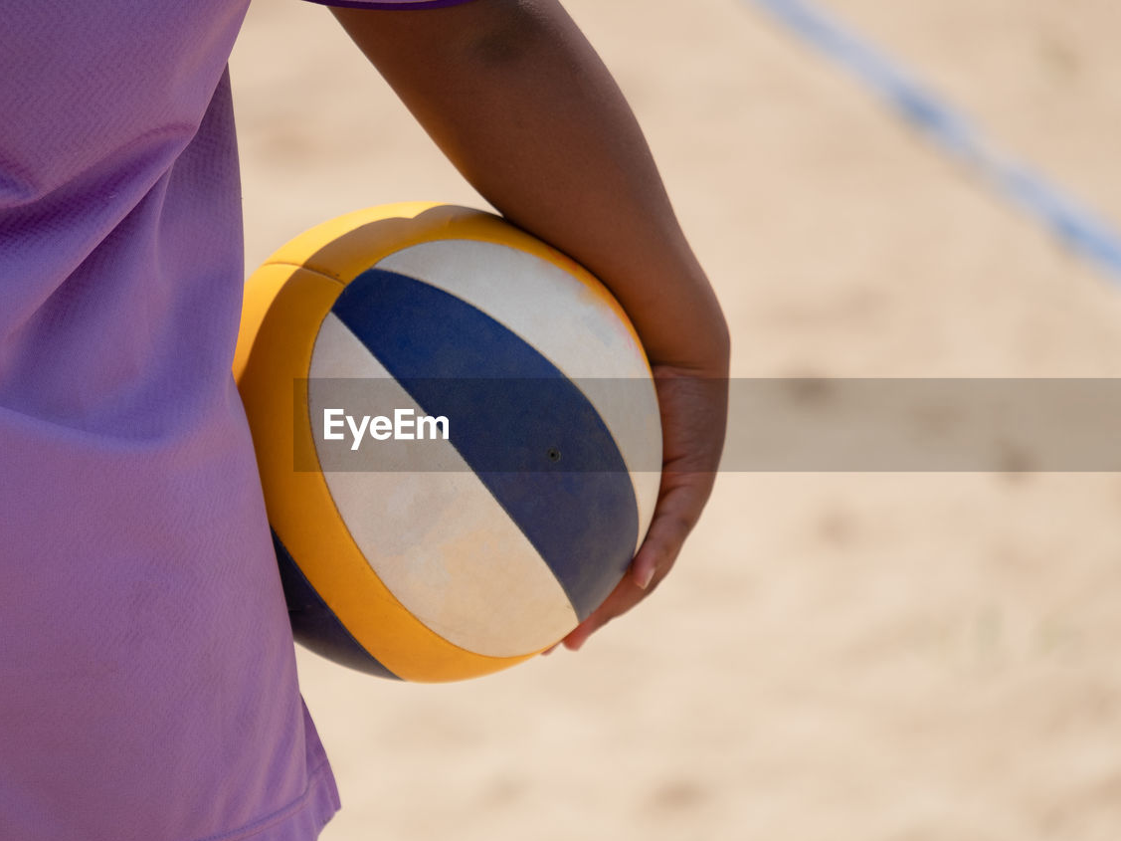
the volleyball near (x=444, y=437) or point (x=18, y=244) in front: Point (x=18, y=244).
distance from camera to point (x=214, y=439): 79 cm.
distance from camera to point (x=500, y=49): 86 cm.
